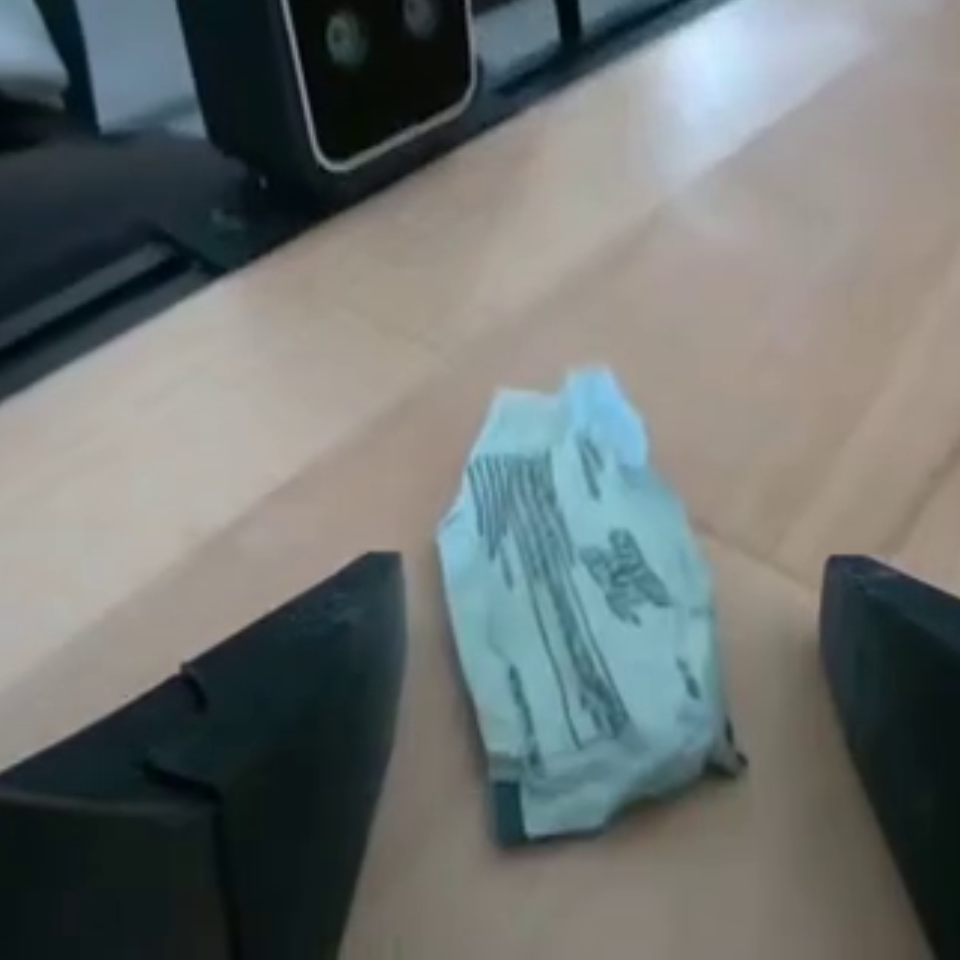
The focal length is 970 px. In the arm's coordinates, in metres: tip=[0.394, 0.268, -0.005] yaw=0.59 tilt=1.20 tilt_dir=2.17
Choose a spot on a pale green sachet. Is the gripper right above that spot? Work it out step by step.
Pale green sachet: pixel (576, 612)
Spot straight below the gripper: (607, 589)
Gap right in the picture: about -0.004 m
Gap up in the picture: about -0.004 m
Picture right, in the arm's axes = (cos(yaw), sin(yaw)) = (cos(0.59), sin(0.59)) = (0.831, 0.556)
Picture up, in the arm's axes = (-sin(yaw), cos(yaw)) = (-0.556, 0.831)
Move = gap right * picture right + gap up * picture up = -0.004 * (0.831, 0.556) + (-0.004) * (-0.556, 0.831) = (-0.001, -0.006) m
Goal = tip + move = (0.394, 0.268) + (-0.001, -0.006) = (0.393, 0.262) m
Distance to move = sqrt((-0.001)^2 + (-0.006)^2) = 0.006 m
Lined up (within 0.02 m)? 0.006 < 0.02, so yes
